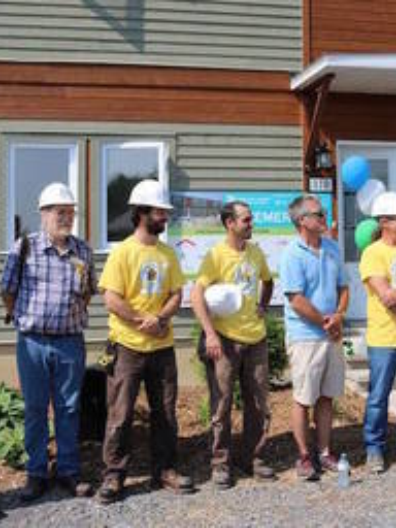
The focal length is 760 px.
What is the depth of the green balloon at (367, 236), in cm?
843.8
